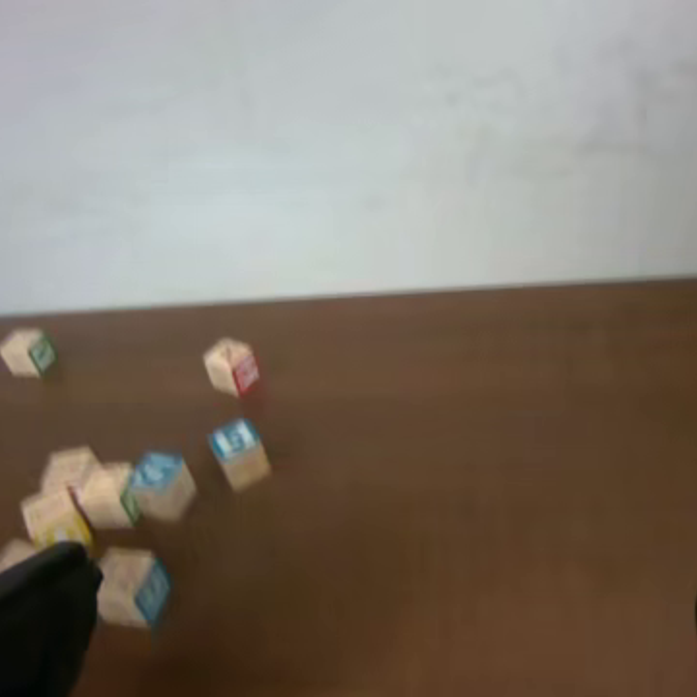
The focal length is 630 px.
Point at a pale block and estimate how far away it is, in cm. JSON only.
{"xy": [163, 486], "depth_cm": 41.9}
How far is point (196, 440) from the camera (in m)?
0.496
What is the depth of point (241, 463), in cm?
44.3
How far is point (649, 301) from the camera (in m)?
0.577
